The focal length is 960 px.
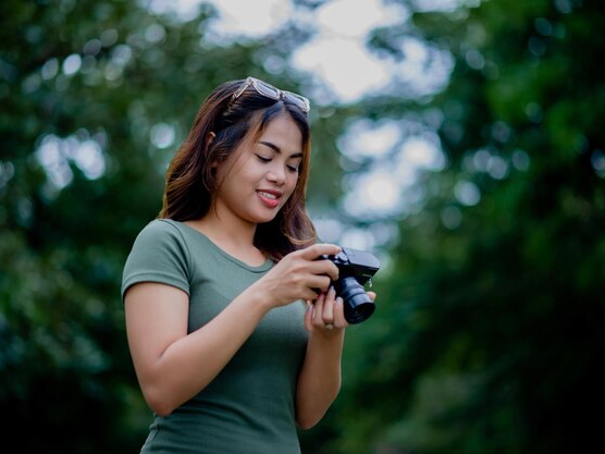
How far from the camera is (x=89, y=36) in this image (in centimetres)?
832

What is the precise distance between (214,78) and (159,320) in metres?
7.09

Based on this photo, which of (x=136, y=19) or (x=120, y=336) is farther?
(x=120, y=336)

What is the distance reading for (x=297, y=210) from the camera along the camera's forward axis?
2850mm

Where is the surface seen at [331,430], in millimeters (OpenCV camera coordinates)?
(641, 4525, 21405)

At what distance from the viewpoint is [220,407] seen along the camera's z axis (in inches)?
93.3

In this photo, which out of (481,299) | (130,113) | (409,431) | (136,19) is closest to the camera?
(136,19)

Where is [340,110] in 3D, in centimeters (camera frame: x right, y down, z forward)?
(43, -134, 1105)

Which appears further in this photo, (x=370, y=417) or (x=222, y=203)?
(x=370, y=417)

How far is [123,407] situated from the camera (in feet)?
54.8

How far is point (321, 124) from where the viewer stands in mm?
10703

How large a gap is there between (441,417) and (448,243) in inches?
116

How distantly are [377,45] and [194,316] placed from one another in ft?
36.4

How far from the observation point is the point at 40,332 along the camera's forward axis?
8.08m

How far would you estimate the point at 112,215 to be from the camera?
16.7m

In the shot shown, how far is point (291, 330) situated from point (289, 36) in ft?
26.5

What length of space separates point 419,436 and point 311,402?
19630 millimetres

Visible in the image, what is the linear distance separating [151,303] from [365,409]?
14056 mm

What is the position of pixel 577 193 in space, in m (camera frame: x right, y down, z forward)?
(3.28, -0.40, 11.48)

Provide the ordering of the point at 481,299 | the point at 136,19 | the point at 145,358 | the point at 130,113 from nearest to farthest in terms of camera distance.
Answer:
the point at 145,358, the point at 136,19, the point at 130,113, the point at 481,299

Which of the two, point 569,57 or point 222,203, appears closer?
point 222,203

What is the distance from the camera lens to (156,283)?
233 centimetres

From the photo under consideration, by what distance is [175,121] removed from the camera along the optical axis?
9.77 m
